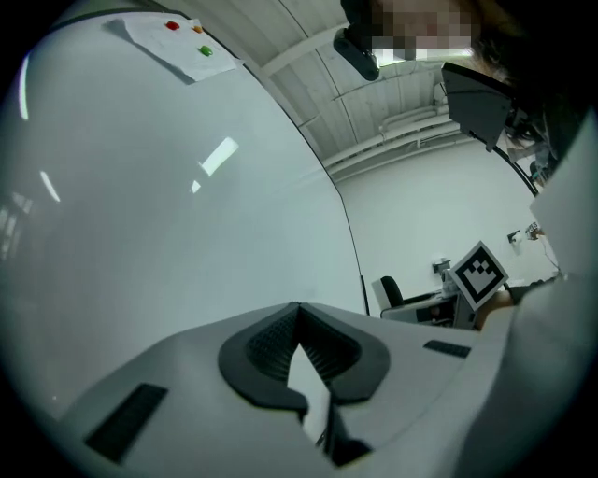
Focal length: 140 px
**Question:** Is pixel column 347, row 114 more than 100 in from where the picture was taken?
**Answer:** Nope.

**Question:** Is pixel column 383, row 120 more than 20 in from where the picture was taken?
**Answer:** Yep.

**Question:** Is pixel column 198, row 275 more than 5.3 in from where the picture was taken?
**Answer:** Nope.

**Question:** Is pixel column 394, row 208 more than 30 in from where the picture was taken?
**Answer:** Yep.

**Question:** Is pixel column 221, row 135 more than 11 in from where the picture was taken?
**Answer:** Nope.

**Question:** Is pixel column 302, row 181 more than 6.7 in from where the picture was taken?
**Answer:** Yep.

